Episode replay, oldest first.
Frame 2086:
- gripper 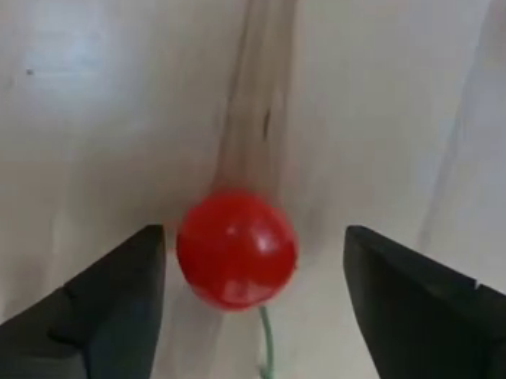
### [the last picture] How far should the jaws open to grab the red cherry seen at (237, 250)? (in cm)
~2.5cm.

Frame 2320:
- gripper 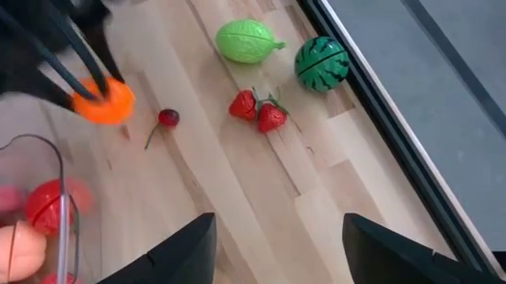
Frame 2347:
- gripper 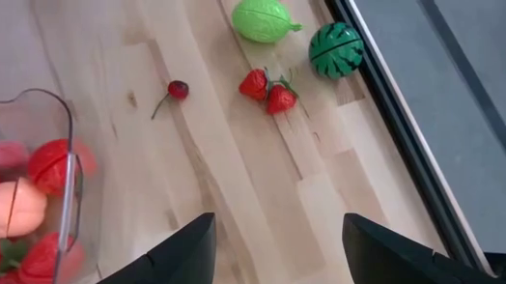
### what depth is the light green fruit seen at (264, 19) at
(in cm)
~35.3cm.

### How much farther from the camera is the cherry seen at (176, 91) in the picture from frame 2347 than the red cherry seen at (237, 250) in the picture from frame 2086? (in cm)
24.9cm.

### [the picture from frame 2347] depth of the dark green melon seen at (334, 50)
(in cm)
~34.4cm.

